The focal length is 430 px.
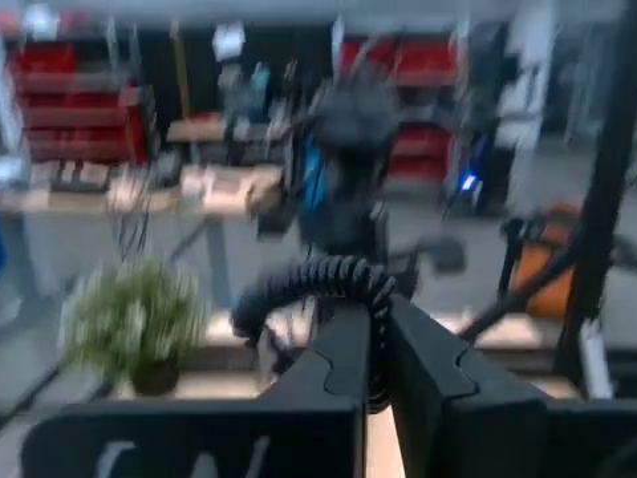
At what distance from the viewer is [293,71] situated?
427.7cm

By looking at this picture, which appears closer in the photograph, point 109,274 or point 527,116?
point 109,274

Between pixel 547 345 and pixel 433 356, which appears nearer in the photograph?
pixel 433 356

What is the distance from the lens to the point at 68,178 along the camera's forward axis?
2244 millimetres

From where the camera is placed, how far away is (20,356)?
2207mm

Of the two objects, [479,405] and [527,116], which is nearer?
[479,405]

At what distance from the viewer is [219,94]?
4.29m

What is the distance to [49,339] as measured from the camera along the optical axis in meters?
2.34

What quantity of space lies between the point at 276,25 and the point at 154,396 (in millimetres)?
4165

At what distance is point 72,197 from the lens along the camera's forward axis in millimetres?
2079

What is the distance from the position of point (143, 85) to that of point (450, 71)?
294.0 centimetres

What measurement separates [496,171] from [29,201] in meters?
3.48

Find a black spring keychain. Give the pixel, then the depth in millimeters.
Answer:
(308, 282), 110 millimeters

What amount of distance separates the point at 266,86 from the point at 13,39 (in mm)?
2241

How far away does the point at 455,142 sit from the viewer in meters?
4.09

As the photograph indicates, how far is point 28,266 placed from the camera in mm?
2593

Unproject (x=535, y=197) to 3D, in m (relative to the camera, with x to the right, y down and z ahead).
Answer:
(1.908, -0.367, 3.683)

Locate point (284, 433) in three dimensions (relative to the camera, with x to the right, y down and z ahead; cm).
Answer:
(-0.3, 1.6, 3.5)
